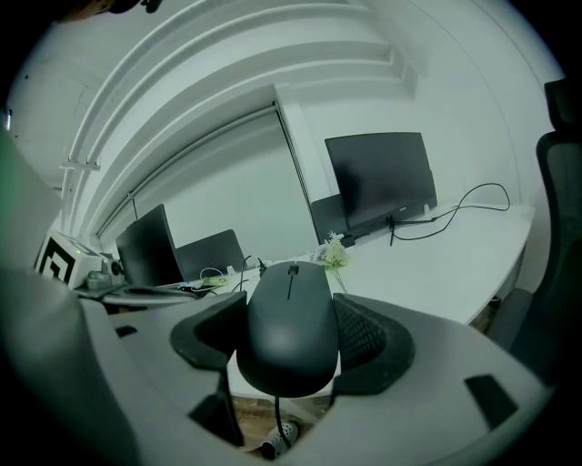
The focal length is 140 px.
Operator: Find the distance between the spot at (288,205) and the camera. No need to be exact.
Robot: 0.91 meters
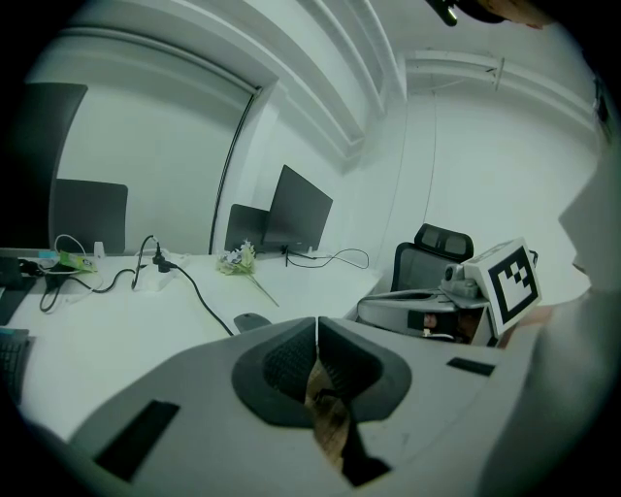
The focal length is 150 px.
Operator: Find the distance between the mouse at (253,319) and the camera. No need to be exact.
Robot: 0.29 meters
